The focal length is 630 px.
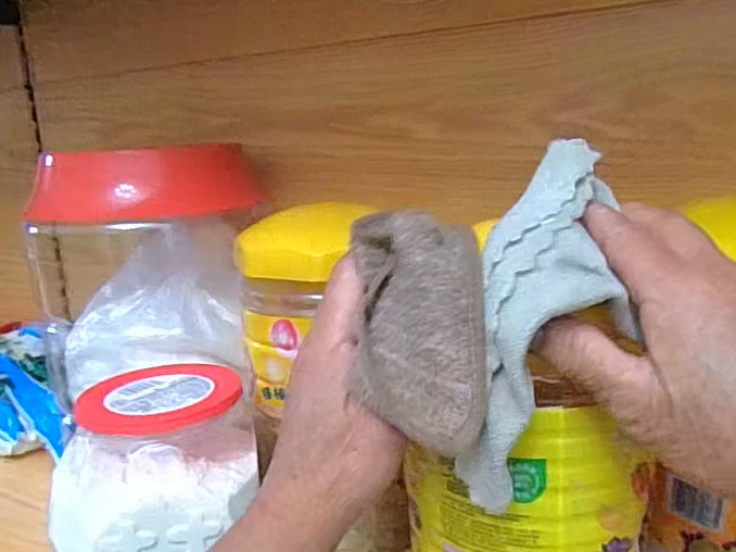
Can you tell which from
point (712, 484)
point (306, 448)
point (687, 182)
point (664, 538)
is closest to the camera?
point (712, 484)

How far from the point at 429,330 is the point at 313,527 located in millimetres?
95

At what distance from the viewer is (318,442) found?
270 millimetres

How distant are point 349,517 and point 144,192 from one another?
343 mm

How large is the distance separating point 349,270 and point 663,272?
0.143 metres

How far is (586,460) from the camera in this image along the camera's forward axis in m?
0.287

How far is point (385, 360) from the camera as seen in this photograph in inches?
10.74

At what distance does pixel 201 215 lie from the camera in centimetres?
52.9

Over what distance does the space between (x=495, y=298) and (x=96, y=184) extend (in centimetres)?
37.0

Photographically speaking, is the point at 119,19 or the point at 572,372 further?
the point at 119,19

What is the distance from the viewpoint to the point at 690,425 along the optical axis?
224 mm

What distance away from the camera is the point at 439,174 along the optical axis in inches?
20.20

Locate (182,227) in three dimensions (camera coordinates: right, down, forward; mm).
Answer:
(-153, -40, 518)

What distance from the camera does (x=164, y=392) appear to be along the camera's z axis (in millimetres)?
410

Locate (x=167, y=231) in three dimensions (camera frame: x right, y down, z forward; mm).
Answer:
(-164, -36, 512)

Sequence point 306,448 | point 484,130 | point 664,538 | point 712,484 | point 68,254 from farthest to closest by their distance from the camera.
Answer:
point 68,254
point 484,130
point 664,538
point 306,448
point 712,484

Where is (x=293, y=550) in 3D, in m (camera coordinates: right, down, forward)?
(-0.030, 0.112, 0.256)

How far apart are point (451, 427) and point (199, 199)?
34.5 centimetres

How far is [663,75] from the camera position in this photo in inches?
17.41

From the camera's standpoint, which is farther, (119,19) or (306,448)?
(119,19)

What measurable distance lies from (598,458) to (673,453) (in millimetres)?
61

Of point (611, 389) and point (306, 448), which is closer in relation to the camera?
point (611, 389)

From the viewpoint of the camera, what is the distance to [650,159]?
0.443m
